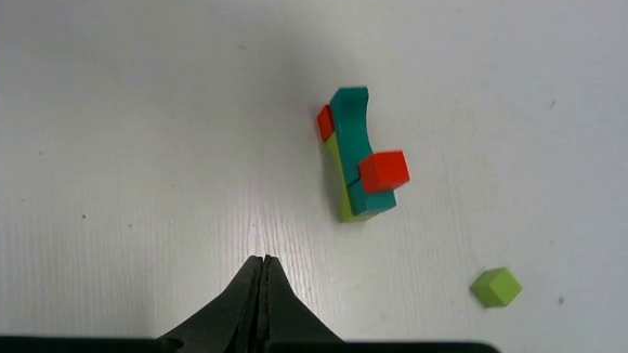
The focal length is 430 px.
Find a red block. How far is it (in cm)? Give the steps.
Pixel: (383, 171)
Opposite edges: (361, 176), (406, 166)
Size in pixels = sqrt((406 - 361)^2 + (176 - 166)^2) = 46 px
Physical size ≈ 3.3 cm
Distance from the camera = focal length * physical size / size in pixels = 430 * 3.3 / 46 = 30.8 cm
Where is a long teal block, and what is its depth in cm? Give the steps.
Pixel: (350, 101)
Opposite edges: (348, 88), (355, 181)
Size in pixels = sqrt((355 - 348)^2 + (181 - 88)^2) = 93 px
Physical size ≈ 7.5 cm
Distance from the camera = focal length * physical size / size in pixels = 430 * 7.5 / 93 = 34.7 cm
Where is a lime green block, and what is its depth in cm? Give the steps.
Pixel: (496, 287)
Opposite edges: (481, 301), (511, 274)
Size in pixels = sqrt((511 - 481)^2 + (301 - 274)^2) = 40 px
Physical size ≈ 3.4 cm
Distance from the camera = focal length * physical size / size in pixels = 430 * 3.4 / 40 = 36.5 cm
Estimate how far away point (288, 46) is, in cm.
39.2
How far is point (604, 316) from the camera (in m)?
0.399
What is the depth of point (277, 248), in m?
0.346
